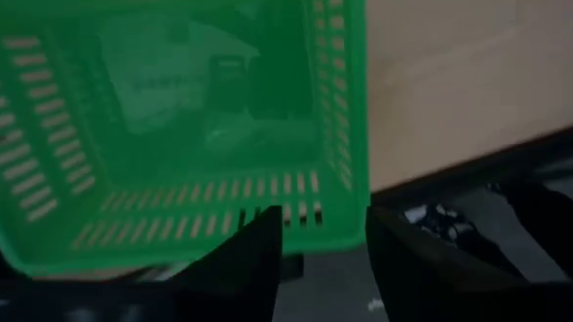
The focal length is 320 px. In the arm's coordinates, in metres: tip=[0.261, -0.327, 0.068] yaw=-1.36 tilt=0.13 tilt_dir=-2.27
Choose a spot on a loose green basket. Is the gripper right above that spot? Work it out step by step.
Loose green basket: at (171, 125)
Spot straight below the gripper: (307, 143)
Error right in the picture ≈ -0.074 m
Error up in the picture ≈ 0.012 m
Picture right, in the arm's axes = (cos(yaw), sin(yaw)) = (cos(-1.36), sin(-1.36)) = (0.209, -0.978)
Picture up, in the arm's axes = (-sin(yaw), cos(yaw)) = (0.978, 0.209)
Move = error right · picture right + error up · picture up = -0.074 · (0.209, -0.978) + 0.012 · (0.978, 0.209) = (-0.004, 0.075) m
New position = tip + move = (0.261, -0.327) + (-0.004, 0.075) = (0.257, -0.252) m
Length of the move = √((-0.004)² + 0.075²) = 0.075 m
Lined up (within 0.02 m)? 0.075 ≥ 0.02, so no
